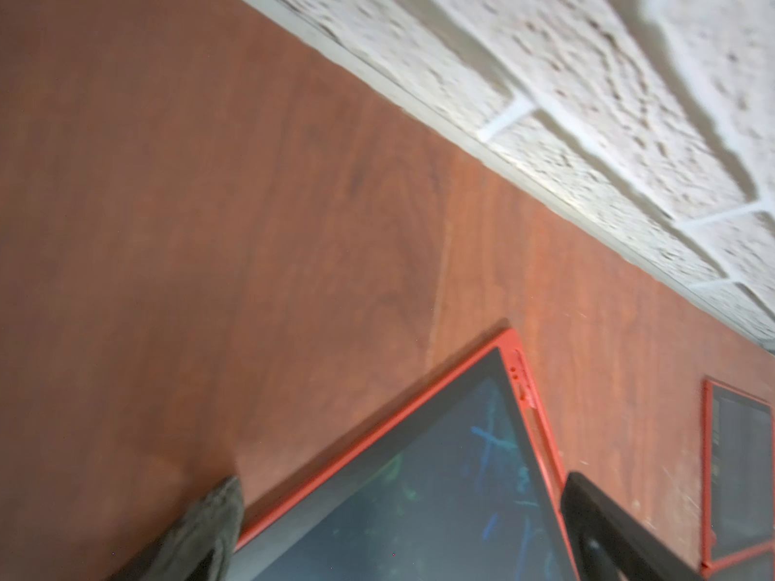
Q: Is the red strip near (544, 432) sitting left or right of the fingertips?
A. left B. right
A: B
Q: how far in front of the tool tip is the red strip near (544, 432), along the approach
A. 11.4in B. 2.4in C. 5.2in D. 1.1in
A: B
